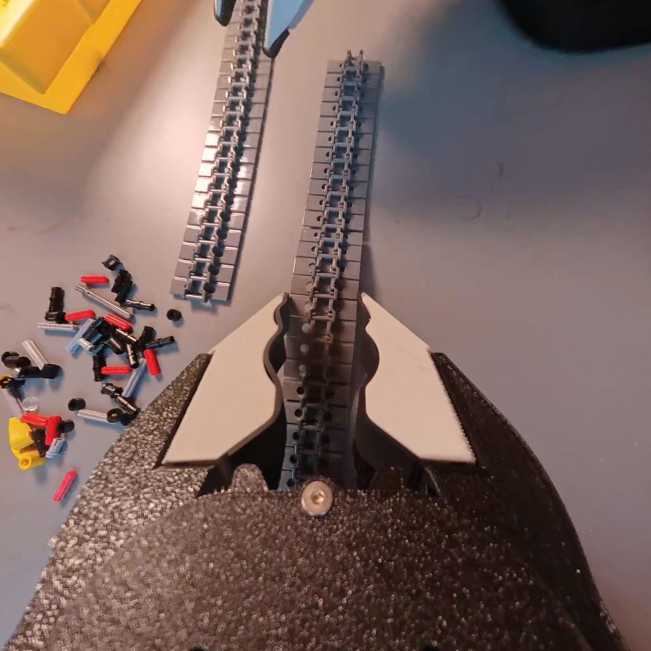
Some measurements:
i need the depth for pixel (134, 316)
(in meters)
around 0.174 metres

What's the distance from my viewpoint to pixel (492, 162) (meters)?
around 0.175 metres

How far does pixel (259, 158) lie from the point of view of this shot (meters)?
around 0.189 metres

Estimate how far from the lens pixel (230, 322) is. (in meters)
around 0.169 metres

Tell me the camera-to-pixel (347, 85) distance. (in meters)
around 0.190 metres

